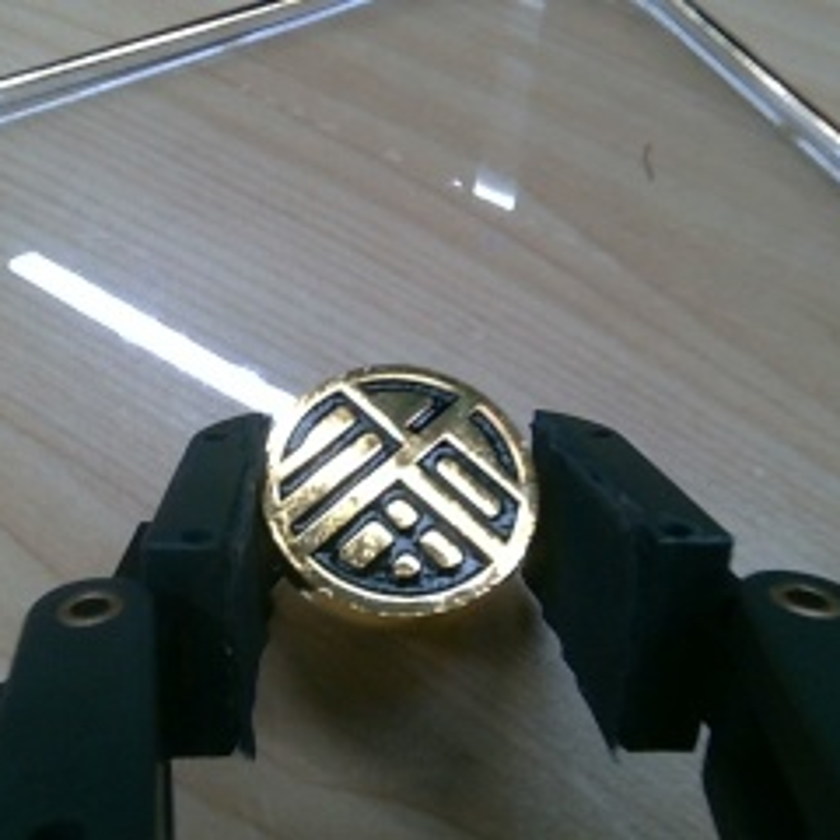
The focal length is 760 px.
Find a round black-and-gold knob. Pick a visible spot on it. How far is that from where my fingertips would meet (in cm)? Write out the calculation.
Where the fingertips would meet: at (395, 464), depth ≈ 11.2 cm
Round black-and-gold knob: at (400, 491), depth ≈ 8.6 cm
Forward = object depth - fingertip depth = 8.6 - 11.2 = -2.6 cm
Right of the fingertips ≈ -0.1 cm
Down from the fingertips ≈ 0.2 cm
Distance = √(forward² + right² + down²) = √((-2.6)² + (-0.1)² + 0.2²) = 2.6 cm
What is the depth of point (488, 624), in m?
0.11
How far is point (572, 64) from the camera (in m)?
0.17
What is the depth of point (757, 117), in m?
0.17
